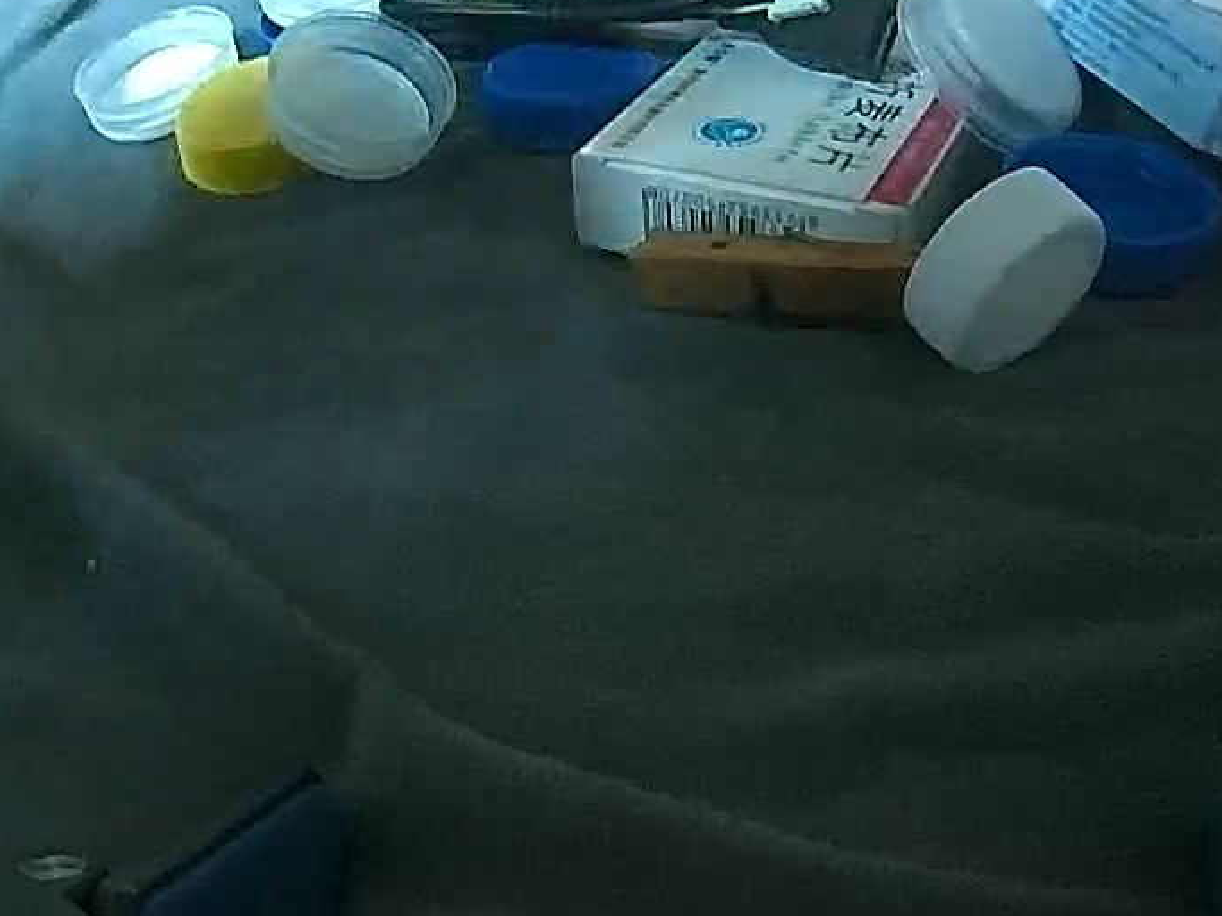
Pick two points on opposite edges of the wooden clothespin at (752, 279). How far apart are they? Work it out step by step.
Actual size ≈ 4.7 cm
Endpoints: (631, 275), (903, 285)
Size in the image = √((903 - 631)² + (285 - 275)²) = 272 px
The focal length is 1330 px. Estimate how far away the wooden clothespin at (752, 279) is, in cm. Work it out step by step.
Depth = focal length · actual size / size in the image = 1330 · 4.7 / 272 = 23.0 cm
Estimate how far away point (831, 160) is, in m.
0.23
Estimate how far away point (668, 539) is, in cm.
19.1
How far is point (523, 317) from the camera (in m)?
0.23
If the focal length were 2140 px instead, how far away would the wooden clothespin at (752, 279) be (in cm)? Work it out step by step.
Depth = focal length · actual size / size in the image = 2140 · 4.7 / 272 = 37.0 cm
